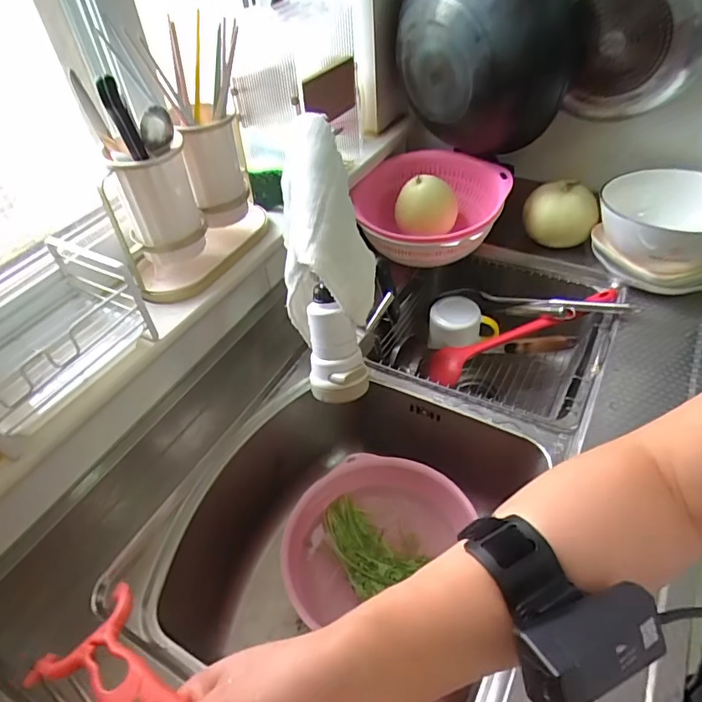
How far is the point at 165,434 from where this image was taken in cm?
85.6

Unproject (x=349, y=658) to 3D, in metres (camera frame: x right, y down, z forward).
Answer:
(-0.001, 0.143, 0.236)

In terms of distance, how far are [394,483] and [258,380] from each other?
0.31 m

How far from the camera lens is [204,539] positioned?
72.1 centimetres

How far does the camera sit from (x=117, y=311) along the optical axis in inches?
21.74

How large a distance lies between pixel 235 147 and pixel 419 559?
58.1cm

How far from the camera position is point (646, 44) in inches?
25.67

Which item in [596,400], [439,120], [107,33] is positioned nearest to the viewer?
[107,33]

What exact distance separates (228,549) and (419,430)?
0.32 meters

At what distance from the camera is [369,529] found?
0.69m

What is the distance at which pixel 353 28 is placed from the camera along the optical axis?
2.198 feet

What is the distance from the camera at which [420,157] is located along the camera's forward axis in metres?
0.87

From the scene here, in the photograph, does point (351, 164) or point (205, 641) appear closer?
point (205, 641)

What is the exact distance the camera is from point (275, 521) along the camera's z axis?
0.74 metres

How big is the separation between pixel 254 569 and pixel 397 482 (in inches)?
9.28

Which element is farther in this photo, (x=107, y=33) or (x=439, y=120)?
(x=439, y=120)

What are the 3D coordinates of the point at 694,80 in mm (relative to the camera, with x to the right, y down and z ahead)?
(458, -362, 679)

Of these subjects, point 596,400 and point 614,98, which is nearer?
point 596,400

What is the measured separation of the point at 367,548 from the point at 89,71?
26.56 inches

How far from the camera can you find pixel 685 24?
24.41 inches

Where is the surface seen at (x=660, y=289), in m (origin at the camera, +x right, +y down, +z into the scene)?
(0.448, -0.089, 0.736)

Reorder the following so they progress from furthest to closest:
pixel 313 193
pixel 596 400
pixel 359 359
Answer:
pixel 596 400
pixel 359 359
pixel 313 193

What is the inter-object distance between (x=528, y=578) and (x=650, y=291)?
0.64m
